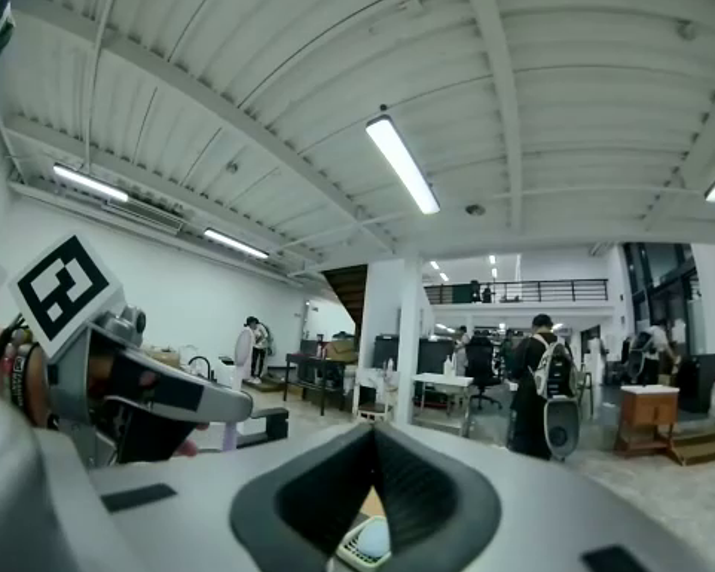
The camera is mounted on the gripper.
For this photo, is the point at [537, 238] or the point at [373, 315] closer to the camera? Answer: the point at [537, 238]
Based on this photo, what's the distance between the point at [537, 238] and the point at [373, 315]? Answer: 9.3 feet
the depth at the point at [278, 107]? Answer: 5.2 feet
i need the depth for the point at [348, 211] Answer: 9.0 feet
Tell me how far into the scene the point at [468, 244] sits, measured from the camera. Answer: 9.7 feet
Could you estimate how far the point at [531, 202] is from the camera? Answer: 7.0 feet
i need the depth for the point at [476, 412] Answer: 8.7 feet
I'm wondering how far the point at [468, 244] is from the point at [476, 412]. Answer: 8.0 feet
